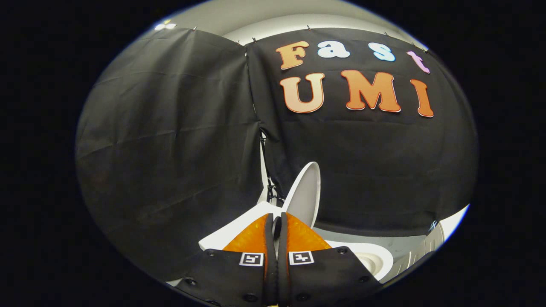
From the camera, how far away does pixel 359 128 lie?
819mm

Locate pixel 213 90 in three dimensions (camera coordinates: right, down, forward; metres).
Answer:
(-0.454, -0.569, 0.825)

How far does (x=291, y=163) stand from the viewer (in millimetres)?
1273

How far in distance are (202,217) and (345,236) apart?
1284 mm

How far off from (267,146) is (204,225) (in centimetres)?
97.0

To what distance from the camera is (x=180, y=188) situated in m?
0.617

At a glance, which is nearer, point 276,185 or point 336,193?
point 336,193

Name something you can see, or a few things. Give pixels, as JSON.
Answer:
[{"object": "raised toilet lid", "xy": [305, 196]}]

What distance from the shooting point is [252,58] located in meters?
1.059

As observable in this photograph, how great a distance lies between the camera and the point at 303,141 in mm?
1112

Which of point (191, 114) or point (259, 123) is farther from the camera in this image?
point (259, 123)

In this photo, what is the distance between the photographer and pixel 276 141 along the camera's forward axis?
1.325 metres

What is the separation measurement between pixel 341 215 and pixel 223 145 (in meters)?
1.202

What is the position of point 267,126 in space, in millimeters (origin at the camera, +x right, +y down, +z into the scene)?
(-87, -342, 1261)

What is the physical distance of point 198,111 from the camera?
2.433 feet

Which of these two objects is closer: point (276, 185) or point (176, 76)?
point (176, 76)

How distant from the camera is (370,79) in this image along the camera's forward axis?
2.121 feet

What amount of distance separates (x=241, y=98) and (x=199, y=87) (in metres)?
0.414
